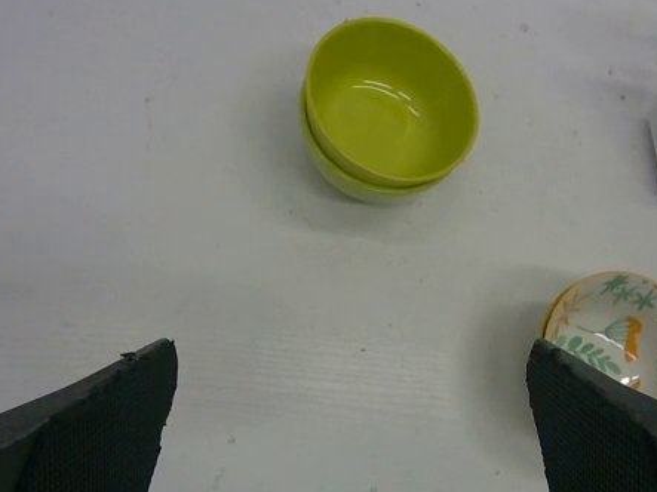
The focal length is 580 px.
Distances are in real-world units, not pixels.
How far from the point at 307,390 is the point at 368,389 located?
4.0 centimetres

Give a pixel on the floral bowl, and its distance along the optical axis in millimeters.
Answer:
(632,346), 386 millimeters

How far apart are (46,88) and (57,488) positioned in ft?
1.186

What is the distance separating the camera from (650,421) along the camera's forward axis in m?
0.085

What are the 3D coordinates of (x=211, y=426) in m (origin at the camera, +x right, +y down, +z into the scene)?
(-0.069, 0.107, 0.344)

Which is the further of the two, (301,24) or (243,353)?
(301,24)

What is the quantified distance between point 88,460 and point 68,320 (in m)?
0.266

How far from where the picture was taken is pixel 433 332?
392mm

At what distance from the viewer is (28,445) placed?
90mm

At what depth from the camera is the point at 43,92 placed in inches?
15.64

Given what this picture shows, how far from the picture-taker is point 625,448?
0.085 m

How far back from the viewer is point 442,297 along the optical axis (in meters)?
0.402

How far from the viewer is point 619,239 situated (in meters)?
0.451

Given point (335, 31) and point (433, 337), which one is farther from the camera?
point (433, 337)

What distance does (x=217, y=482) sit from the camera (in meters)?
0.334

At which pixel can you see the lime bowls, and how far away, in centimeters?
(387, 101), 40.9 centimeters

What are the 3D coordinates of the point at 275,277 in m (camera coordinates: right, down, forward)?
(-0.034, 0.021, 0.383)

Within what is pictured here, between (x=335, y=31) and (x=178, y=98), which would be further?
(x=178, y=98)

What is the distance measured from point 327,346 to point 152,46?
24.4 centimetres
